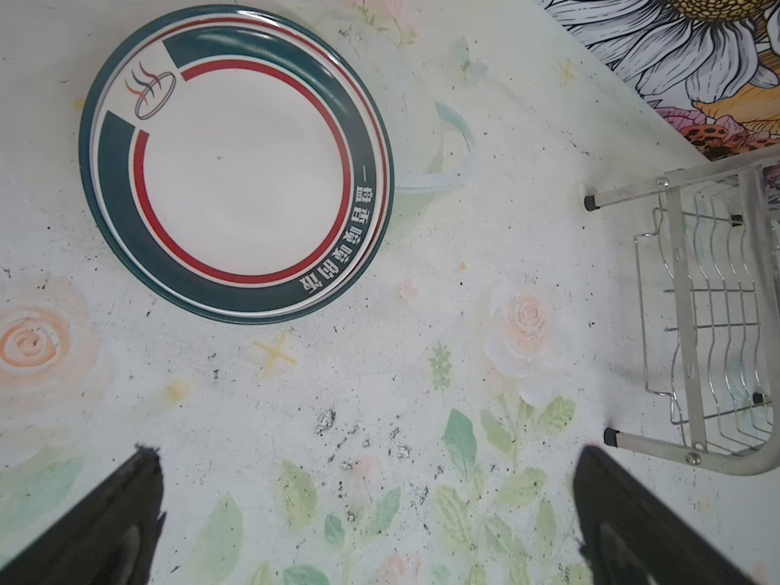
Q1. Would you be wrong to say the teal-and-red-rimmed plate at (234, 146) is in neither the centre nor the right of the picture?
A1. no

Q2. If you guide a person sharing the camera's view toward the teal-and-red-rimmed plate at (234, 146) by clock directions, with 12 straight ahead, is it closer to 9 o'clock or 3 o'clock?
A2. 9 o'clock

